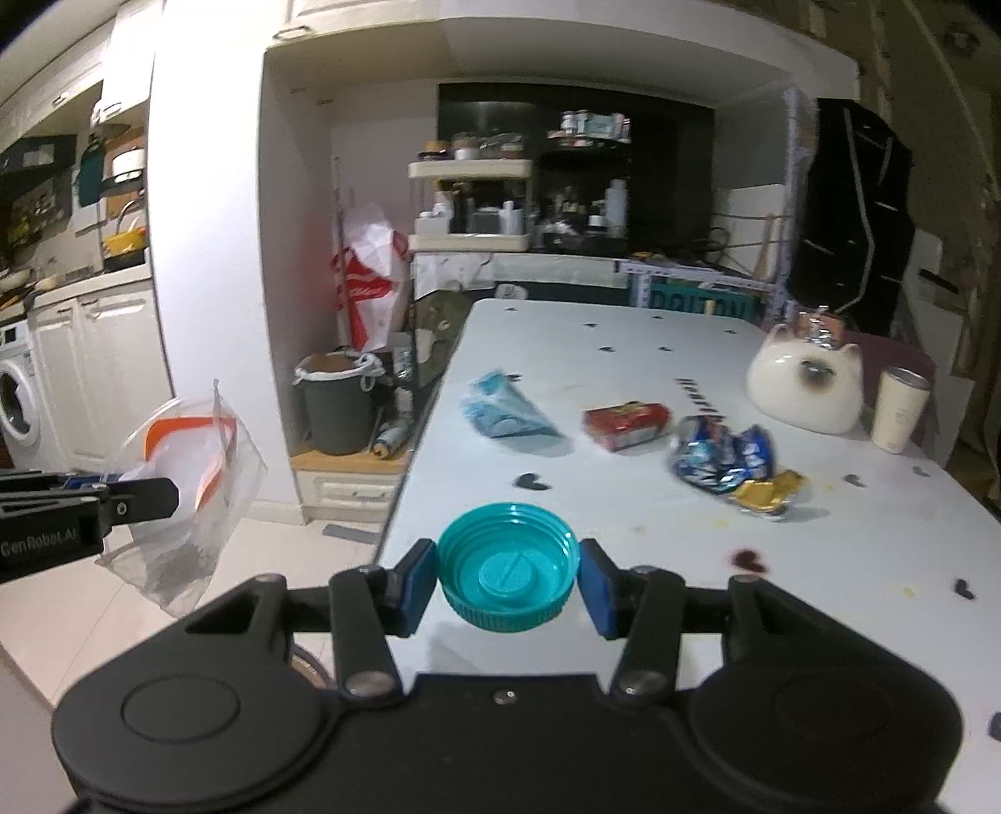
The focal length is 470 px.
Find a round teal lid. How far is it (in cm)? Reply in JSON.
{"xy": [507, 580], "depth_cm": 13.5}
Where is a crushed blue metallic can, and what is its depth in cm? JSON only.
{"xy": [723, 461], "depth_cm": 38.4}
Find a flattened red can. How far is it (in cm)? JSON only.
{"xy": [627, 424], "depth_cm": 46.6}
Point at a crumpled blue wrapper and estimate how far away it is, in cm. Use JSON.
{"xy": [504, 414], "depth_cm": 44.5}
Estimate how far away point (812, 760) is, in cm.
3.5
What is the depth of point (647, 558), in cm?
32.3
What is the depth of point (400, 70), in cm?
114.0
